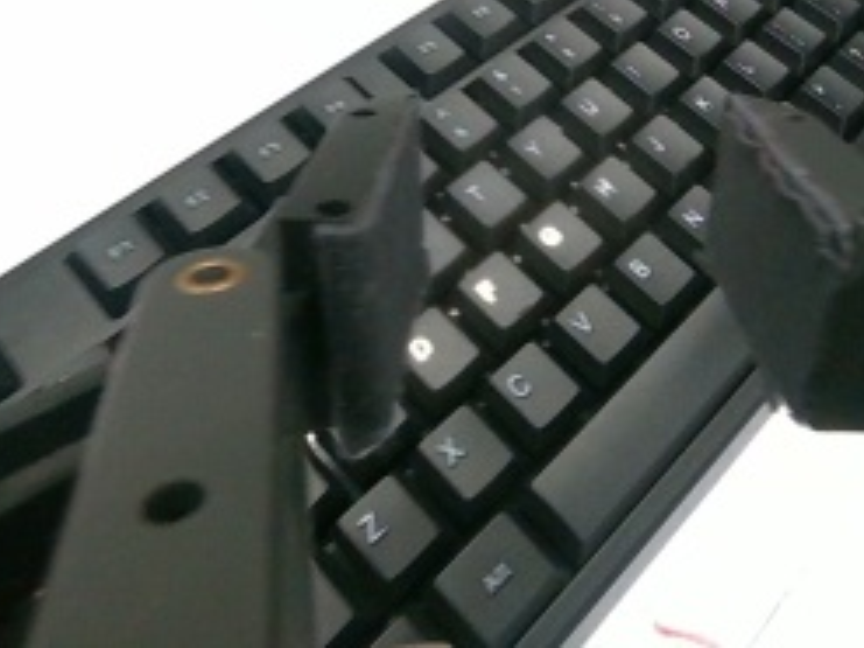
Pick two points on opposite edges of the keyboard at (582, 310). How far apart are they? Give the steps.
True span: about 13.0 cm
Edges: (405, 25), (692, 486)
Span in pixels = sqrt((692 - 405)^2 + (486 - 25)^2) = 543 px
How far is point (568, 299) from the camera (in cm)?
16.4
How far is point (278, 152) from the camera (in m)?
0.170
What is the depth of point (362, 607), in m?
0.129
